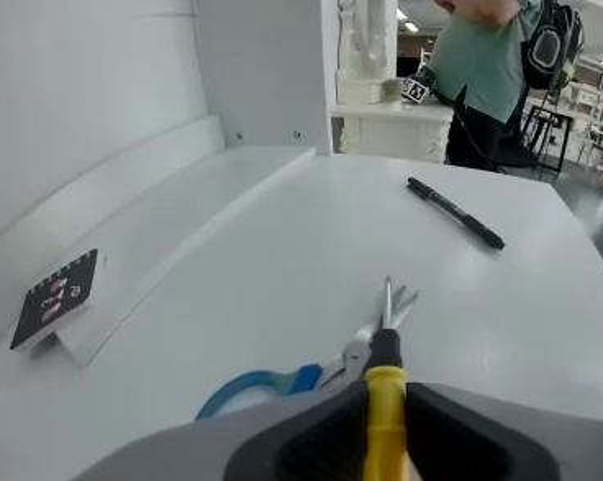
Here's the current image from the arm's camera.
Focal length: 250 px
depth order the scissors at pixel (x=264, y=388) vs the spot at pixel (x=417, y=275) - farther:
The spot at pixel (x=417, y=275).
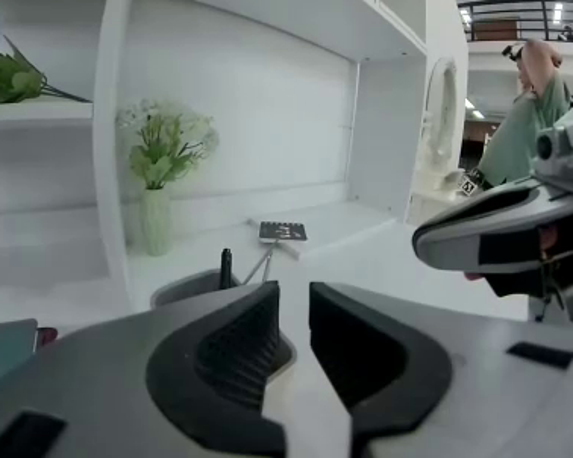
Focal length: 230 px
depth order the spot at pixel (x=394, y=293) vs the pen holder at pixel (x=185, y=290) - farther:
The spot at pixel (x=394, y=293).
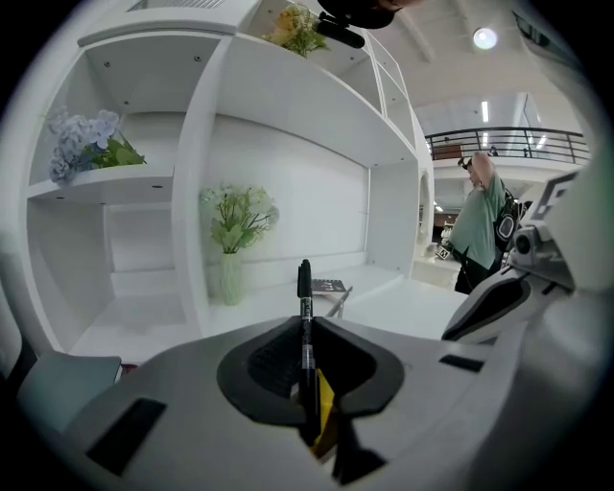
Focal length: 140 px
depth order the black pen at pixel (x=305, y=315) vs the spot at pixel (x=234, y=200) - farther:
The spot at pixel (x=234, y=200).
